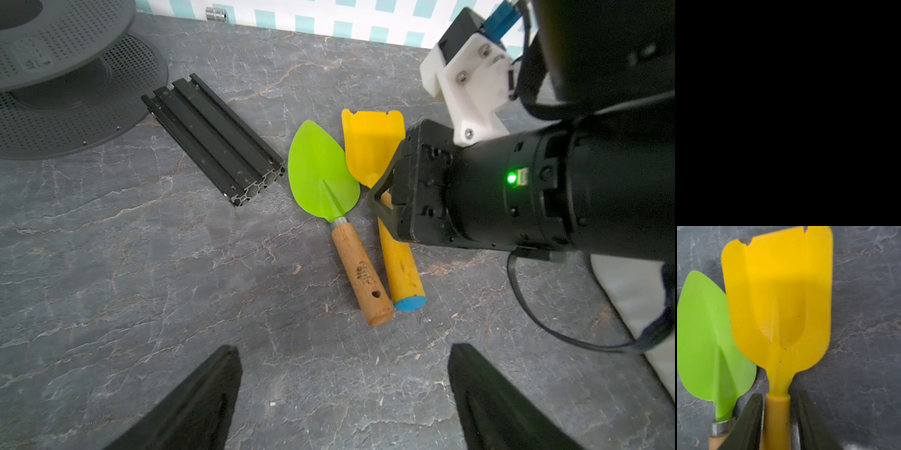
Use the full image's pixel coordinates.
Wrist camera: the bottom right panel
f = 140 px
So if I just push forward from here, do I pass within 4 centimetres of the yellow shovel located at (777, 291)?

no

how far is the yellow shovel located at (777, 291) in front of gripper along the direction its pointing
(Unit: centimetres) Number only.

3

